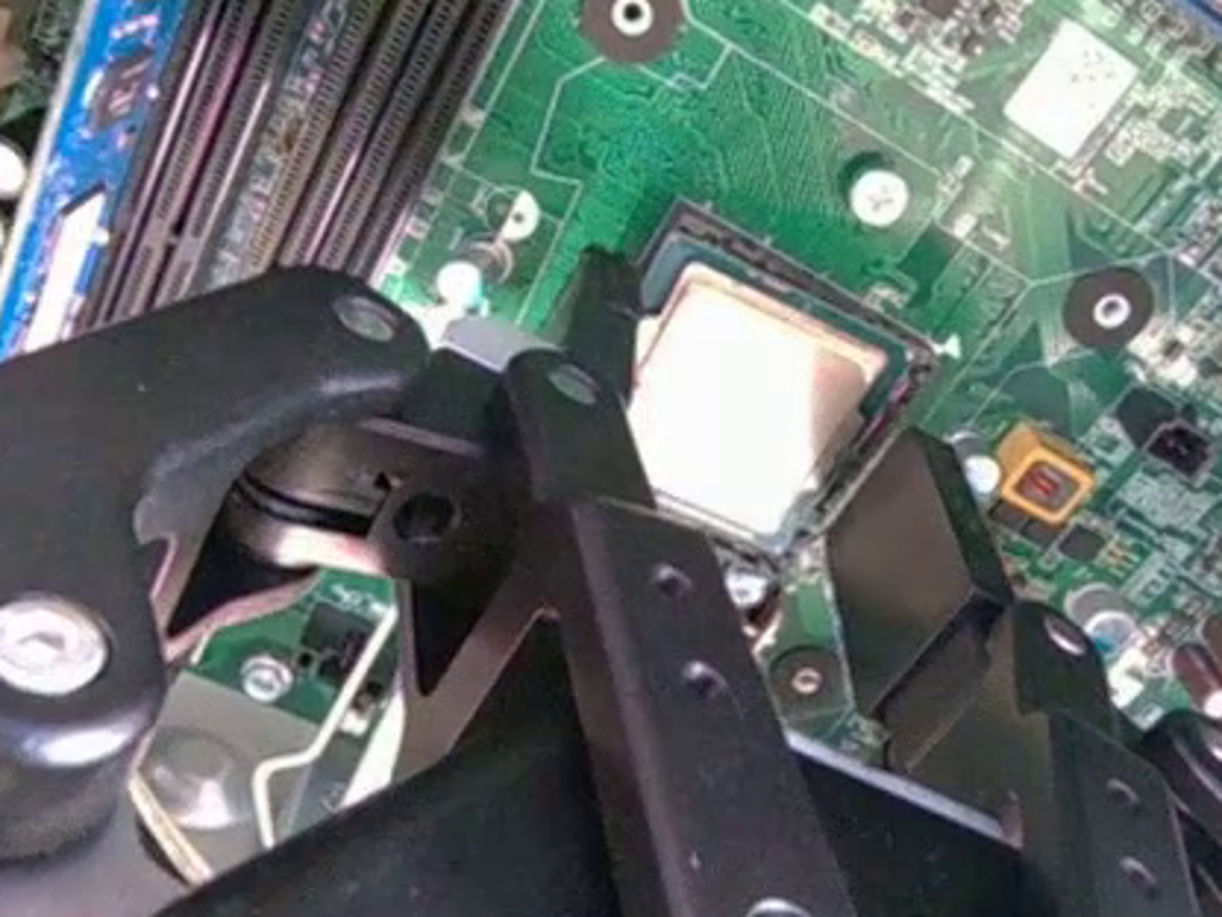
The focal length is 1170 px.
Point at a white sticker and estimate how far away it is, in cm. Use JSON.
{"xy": [1079, 80], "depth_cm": 14.4}
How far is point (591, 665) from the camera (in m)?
0.081
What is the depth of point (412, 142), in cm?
14.5
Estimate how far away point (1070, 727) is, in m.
0.104
